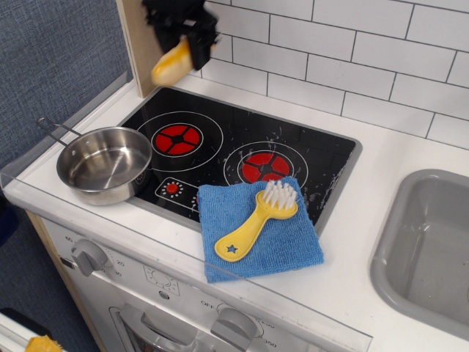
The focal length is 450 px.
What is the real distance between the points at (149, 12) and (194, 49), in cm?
7.6
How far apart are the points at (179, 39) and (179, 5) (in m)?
0.072
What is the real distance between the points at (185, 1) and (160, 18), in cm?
4.7
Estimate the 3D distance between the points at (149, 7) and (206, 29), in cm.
7.3
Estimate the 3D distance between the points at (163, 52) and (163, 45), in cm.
1.0
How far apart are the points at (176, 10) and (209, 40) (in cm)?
4.7
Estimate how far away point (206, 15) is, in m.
0.475
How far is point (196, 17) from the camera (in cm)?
47.5
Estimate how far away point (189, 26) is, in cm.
50.0
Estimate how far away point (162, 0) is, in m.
0.477
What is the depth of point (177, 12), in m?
0.476
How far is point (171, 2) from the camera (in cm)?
47.1
